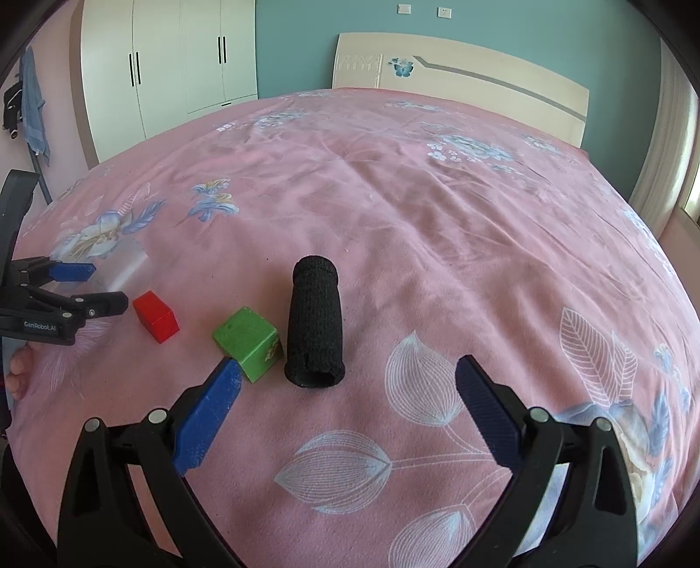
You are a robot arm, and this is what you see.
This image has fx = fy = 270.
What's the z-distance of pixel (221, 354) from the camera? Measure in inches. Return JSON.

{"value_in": 6.3}

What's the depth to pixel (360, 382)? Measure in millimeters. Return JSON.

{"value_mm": 147}

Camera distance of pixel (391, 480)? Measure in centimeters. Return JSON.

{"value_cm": 10.5}

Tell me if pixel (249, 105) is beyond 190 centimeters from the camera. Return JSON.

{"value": false}

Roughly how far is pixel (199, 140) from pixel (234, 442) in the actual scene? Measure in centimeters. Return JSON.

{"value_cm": 72.6}

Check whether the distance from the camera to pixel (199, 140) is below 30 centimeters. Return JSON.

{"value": false}

